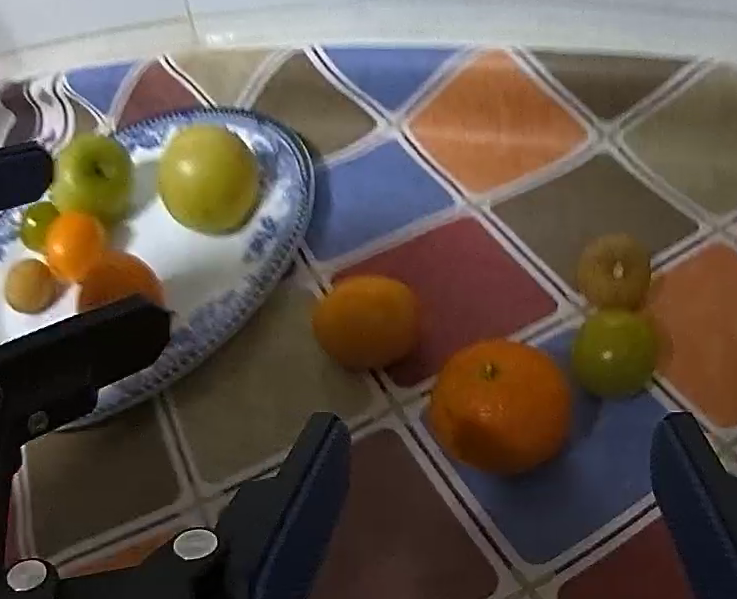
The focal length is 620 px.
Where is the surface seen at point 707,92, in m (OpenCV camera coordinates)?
(0.150, -0.094, 0.236)

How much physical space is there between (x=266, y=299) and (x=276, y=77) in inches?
5.57

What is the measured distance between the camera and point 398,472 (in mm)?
193

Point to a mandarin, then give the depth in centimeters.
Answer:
(500,405), 16.7 centimeters

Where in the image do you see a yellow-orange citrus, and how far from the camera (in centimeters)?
(365, 322), 20.6 centimeters

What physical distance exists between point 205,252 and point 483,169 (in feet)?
0.45

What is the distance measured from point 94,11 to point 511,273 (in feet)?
1.16

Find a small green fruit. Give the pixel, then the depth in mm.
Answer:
(615, 352), 180 mm

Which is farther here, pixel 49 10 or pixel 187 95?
pixel 49 10

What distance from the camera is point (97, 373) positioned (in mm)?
123

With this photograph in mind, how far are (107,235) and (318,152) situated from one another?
0.12 metres

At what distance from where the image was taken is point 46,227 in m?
0.30

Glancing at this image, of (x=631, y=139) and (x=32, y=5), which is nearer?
(x=631, y=139)

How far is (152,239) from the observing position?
11.77 inches

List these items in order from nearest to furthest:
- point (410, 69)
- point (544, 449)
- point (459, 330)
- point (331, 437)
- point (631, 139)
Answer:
point (331, 437) → point (544, 449) → point (459, 330) → point (631, 139) → point (410, 69)

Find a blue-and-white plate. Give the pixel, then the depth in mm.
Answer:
[283,220], 272 mm

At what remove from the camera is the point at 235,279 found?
25.5 cm

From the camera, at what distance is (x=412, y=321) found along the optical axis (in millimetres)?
208

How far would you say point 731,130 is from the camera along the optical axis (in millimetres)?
241

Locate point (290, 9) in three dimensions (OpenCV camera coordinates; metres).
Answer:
(-0.051, -0.165, 0.330)

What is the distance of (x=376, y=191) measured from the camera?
0.955 feet
